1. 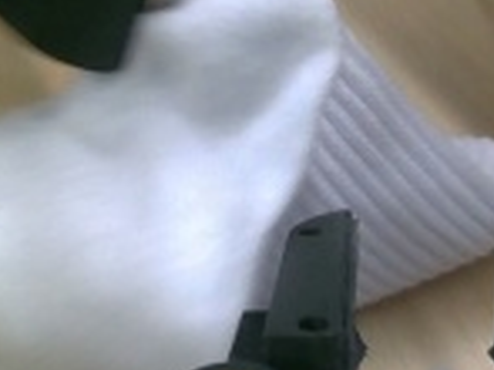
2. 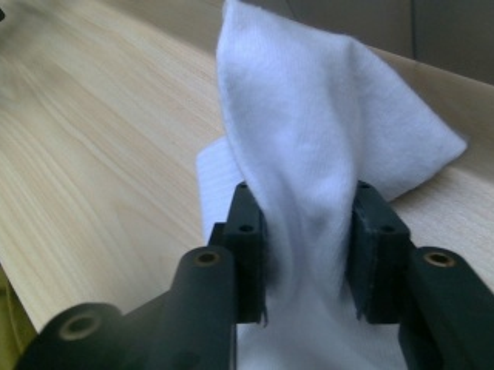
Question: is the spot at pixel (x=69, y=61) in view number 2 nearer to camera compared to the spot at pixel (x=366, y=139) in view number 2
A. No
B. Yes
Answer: A. No

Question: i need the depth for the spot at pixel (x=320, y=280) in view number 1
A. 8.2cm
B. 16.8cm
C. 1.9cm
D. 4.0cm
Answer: A. 8.2cm

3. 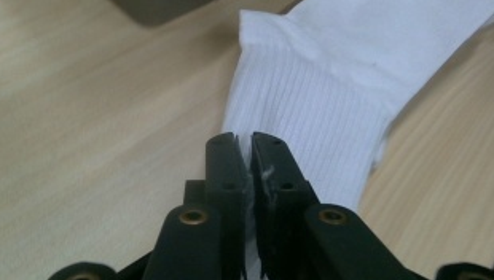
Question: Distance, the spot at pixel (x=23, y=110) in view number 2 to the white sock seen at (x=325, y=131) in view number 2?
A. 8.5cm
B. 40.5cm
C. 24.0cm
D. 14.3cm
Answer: C. 24.0cm

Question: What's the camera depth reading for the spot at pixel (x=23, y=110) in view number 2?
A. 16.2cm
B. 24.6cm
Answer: B. 24.6cm

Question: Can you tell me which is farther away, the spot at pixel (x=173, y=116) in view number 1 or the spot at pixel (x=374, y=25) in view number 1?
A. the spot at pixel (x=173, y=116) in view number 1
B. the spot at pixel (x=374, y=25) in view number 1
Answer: B. the spot at pixel (x=374, y=25) in view number 1

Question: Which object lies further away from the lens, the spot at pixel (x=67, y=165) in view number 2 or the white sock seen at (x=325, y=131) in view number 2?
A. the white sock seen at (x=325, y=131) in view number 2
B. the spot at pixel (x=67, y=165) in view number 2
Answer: B. the spot at pixel (x=67, y=165) in view number 2

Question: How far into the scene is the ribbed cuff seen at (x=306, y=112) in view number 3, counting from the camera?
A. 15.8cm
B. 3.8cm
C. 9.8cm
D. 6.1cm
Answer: A. 15.8cm

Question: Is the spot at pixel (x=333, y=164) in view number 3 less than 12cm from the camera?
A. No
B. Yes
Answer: A. No

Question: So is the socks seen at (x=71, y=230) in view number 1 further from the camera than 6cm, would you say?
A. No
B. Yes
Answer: B. Yes

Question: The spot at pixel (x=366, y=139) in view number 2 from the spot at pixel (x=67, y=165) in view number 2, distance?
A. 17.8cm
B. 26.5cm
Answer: A. 17.8cm

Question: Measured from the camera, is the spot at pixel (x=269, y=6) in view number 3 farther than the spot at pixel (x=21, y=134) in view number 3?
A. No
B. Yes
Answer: B. Yes

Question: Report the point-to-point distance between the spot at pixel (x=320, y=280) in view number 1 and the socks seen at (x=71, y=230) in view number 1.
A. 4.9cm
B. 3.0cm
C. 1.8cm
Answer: A. 4.9cm

